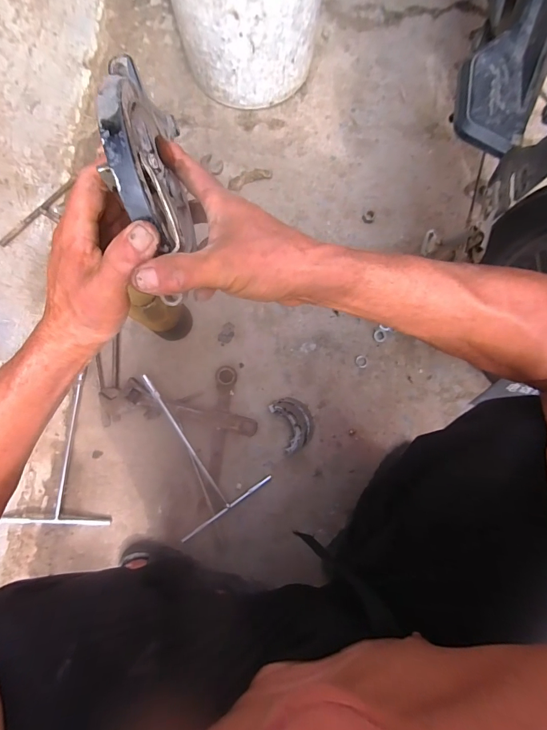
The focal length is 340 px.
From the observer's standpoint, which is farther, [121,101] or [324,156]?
[324,156]

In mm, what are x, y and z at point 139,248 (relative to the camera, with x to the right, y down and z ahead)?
(-86, -75, 220)

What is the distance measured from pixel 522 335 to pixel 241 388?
48.4cm

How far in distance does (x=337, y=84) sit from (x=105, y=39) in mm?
509

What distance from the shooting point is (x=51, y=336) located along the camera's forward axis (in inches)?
10.04

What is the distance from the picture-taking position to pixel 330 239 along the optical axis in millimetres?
721

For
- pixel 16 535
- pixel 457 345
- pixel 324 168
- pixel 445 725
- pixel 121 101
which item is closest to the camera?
pixel 445 725

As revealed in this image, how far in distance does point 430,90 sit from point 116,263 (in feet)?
2.953

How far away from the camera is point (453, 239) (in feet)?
1.895

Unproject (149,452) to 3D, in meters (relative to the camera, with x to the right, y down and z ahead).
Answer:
(-0.237, 0.167, 0.656)

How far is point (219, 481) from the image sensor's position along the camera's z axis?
653 millimetres

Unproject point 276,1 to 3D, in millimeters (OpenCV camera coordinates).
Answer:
(5, -569, 538)

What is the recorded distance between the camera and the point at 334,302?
260mm

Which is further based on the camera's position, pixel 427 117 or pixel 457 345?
pixel 427 117

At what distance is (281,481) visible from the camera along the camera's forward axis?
0.654 metres

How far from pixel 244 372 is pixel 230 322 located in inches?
4.12

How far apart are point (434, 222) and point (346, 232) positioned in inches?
7.67

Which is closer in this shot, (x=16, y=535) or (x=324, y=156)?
(x=16, y=535)

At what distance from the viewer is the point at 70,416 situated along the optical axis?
2.121ft

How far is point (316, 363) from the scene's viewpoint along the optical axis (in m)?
0.687

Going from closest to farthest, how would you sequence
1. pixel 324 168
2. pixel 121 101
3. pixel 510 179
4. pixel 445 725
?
1. pixel 445 725
2. pixel 121 101
3. pixel 510 179
4. pixel 324 168

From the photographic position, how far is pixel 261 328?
691 mm

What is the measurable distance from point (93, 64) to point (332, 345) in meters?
0.782
